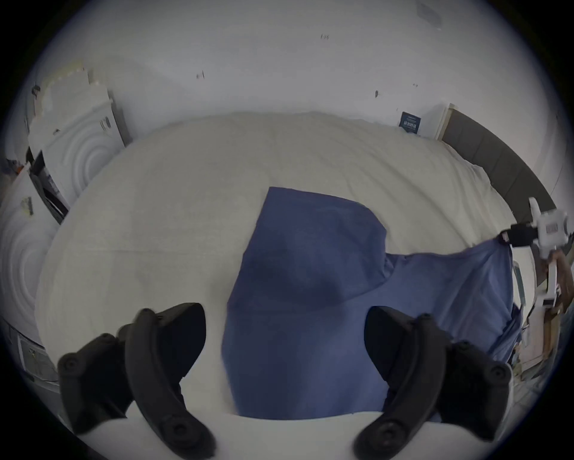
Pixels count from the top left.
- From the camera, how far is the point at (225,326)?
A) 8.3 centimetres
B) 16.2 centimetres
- B
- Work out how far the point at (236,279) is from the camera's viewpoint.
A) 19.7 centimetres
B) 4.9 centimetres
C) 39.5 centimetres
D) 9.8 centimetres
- A
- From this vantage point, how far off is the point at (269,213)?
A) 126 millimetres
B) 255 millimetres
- B
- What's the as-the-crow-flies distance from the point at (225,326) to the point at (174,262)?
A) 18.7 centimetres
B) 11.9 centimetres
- B
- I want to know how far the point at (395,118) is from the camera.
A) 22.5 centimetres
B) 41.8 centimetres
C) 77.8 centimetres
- C
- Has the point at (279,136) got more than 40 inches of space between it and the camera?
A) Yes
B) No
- B
